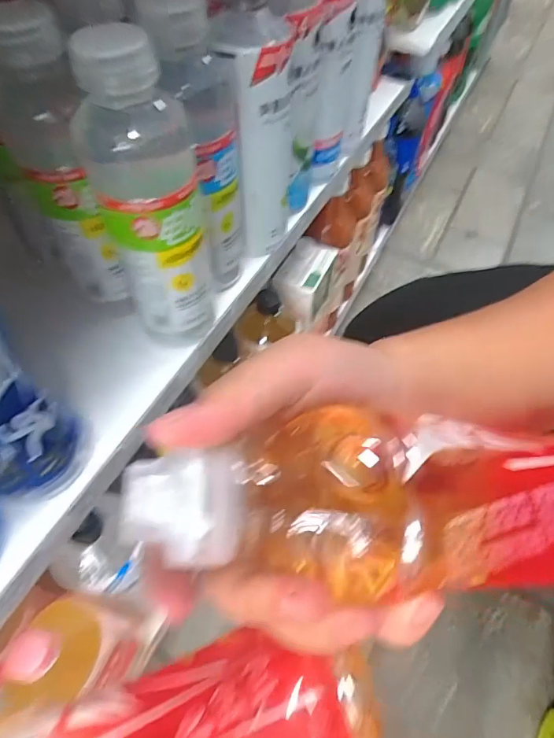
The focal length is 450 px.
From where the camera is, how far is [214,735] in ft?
0.51

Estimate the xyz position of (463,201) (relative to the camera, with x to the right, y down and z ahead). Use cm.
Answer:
(47.0, -42.4, 112.4)

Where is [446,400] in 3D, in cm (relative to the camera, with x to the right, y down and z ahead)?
(8.1, 1.5, 21.4)

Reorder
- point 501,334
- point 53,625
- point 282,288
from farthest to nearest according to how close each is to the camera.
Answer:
point 282,288 > point 53,625 > point 501,334

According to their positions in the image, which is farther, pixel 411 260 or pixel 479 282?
pixel 411 260

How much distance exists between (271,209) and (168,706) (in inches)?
14.28

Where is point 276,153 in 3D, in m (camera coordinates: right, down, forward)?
(0.000, -0.178, 0.368)

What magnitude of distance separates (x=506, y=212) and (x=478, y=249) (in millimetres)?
141

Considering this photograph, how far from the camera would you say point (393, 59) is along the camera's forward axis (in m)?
0.66

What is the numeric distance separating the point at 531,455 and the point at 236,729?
0.14 metres

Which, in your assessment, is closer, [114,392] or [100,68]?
[100,68]

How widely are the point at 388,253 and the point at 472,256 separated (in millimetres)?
229

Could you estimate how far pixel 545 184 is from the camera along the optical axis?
1.23 meters

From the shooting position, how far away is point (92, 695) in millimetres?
166

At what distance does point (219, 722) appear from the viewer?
15.9cm

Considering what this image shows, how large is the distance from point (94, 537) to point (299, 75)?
0.42 metres

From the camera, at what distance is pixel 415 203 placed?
3.496 ft

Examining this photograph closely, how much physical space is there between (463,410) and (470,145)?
1.46 metres

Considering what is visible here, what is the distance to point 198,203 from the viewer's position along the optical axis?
32.0 cm

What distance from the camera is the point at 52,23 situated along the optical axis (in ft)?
0.80

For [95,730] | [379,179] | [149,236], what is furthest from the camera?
[379,179]

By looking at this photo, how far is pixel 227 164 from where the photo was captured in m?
0.32

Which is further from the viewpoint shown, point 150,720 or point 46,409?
point 46,409
